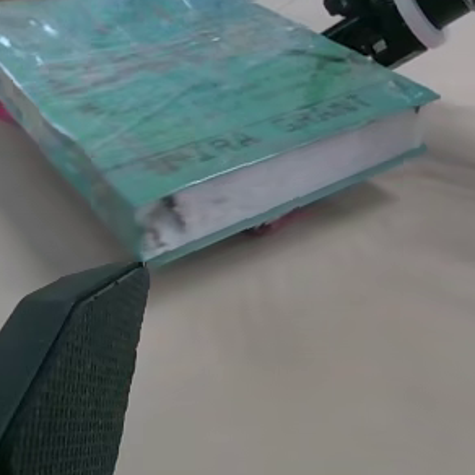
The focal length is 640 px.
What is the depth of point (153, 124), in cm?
28.4
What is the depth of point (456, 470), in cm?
20.2
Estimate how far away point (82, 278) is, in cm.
8.5
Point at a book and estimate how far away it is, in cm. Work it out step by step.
Pixel: (199, 114)
Endpoints: (34, 138), (405, 79)
Size in the image = √((405 - 34)² + (138 - 79)²) = 376 px
Actual size ≈ 18.7 cm
Depth = focal length · actual size / size in the image = 640 · 18.7 / 376 = 31.8 cm
